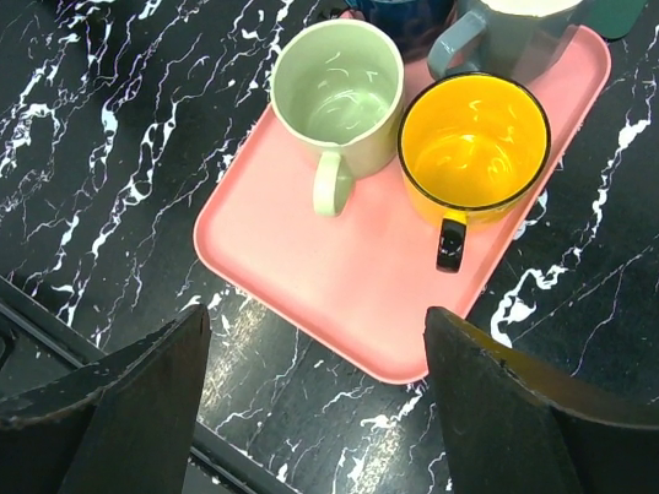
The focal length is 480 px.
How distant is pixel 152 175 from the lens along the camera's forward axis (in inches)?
16.61

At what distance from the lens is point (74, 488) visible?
0.067 m

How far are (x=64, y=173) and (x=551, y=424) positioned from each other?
473mm

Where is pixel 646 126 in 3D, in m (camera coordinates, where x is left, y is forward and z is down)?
(-0.233, 0.356, -0.088)

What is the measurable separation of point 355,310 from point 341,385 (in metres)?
0.057

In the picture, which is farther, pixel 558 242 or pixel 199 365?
pixel 558 242

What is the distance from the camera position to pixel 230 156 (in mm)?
412

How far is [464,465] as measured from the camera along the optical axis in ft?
0.351

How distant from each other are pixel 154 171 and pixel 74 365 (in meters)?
0.182

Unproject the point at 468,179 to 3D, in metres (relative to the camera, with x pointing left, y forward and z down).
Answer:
(-0.105, 0.366, -0.051)

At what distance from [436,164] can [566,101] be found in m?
0.109

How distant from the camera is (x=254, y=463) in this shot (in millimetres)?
364

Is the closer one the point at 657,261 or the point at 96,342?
the point at 657,261

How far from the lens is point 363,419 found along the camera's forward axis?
35.4cm

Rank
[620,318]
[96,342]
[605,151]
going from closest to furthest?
[620,318]
[605,151]
[96,342]

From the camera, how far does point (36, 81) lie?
463 millimetres

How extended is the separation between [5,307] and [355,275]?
1.050ft

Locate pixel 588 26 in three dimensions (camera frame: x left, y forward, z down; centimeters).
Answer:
(-20.0, 37.4, -17.1)

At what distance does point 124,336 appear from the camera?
40.0cm

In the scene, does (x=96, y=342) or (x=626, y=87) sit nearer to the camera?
(x=626, y=87)

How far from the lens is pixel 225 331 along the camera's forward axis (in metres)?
0.385

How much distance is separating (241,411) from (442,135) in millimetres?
262

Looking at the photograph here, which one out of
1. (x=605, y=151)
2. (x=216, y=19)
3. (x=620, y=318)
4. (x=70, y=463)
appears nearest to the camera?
(x=70, y=463)
